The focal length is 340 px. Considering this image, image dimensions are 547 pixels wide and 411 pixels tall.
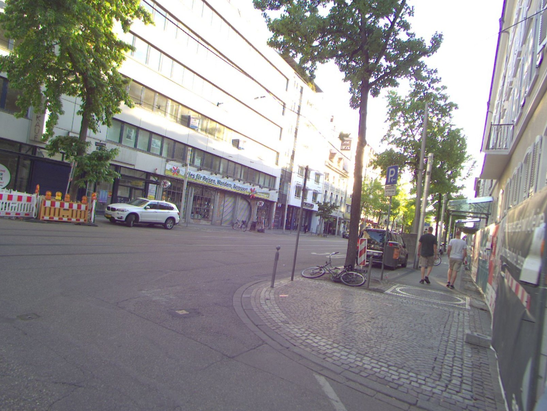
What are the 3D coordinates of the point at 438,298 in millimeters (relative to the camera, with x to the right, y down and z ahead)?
(4183, 2285, 8589)

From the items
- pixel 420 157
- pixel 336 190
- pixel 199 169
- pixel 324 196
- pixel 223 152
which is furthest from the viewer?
pixel 336 190

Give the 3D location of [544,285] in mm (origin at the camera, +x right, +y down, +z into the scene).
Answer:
(1559, 443, 1957)

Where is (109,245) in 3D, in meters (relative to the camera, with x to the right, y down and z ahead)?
(-5.25, 1.22, 10.69)

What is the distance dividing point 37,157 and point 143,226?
678cm

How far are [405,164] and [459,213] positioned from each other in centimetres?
580

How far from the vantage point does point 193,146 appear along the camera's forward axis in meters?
30.2

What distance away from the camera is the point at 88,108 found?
17026 mm

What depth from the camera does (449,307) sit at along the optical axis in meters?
7.79

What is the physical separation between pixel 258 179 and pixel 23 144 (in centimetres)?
2489

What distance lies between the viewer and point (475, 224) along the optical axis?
1410 inches

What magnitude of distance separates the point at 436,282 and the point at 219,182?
80.9ft

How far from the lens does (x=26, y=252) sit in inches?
304

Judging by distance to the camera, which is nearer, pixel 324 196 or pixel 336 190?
pixel 324 196

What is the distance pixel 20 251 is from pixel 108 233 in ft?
21.5

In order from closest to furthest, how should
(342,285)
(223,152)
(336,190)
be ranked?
(342,285) < (223,152) < (336,190)

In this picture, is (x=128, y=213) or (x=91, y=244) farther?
(x=128, y=213)

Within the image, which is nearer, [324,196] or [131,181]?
[131,181]

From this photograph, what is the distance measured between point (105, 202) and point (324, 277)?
1916cm

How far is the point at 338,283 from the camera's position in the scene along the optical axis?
9.51 metres

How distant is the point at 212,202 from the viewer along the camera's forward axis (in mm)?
34396

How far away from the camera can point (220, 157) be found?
3360 centimetres

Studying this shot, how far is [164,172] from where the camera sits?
27.7 metres
